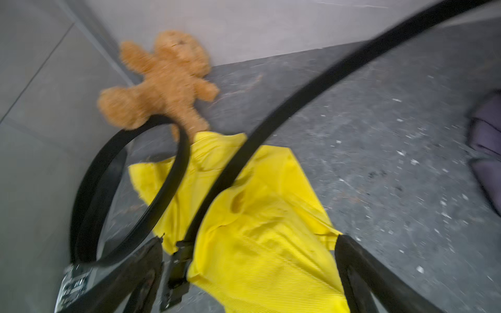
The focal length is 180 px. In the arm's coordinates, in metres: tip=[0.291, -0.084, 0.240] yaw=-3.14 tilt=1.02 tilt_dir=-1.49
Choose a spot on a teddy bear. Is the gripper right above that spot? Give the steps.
Teddy bear: pixel (173, 70)
Going straight down, the gripper lands at: (266, 256)
Gap right in the image: about -0.198 m
Gap up in the image: about 0.356 m
Image right, in the arm's axes = (cos(yaw), sin(yaw)) = (cos(-3.14), sin(-3.14)) = (-1.000, -0.002)
Image up, in the arm's axes = (-sin(yaw), cos(yaw)) = (0.002, -1.000)
Move = gap right * image right + gap up * image up = -0.198 * (-1.000, -0.002) + 0.356 * (0.002, -1.000) = (0.199, -0.356) m
Target = tip + move = (0.291, -0.084) + (0.199, -0.356) = (0.490, -0.440) m
Distance to move = sqrt(0.199^2 + (-0.356)^2) = 0.408 m
Lined up (within 0.02 m)? 0.408 >= 0.02, so no
